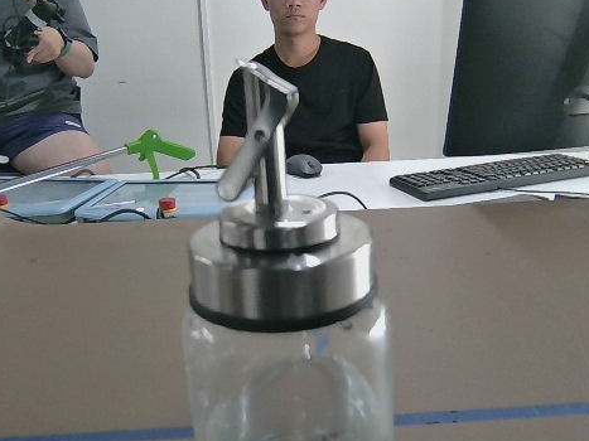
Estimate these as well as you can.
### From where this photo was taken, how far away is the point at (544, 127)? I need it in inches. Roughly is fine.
33 inches.

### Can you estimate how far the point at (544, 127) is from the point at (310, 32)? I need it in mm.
1004 millimetres.

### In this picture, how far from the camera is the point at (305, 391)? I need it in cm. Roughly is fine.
15 centimetres.

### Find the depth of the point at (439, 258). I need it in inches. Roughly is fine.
22 inches.

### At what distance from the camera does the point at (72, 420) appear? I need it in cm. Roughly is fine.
35 centimetres.

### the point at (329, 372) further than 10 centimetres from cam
Yes.

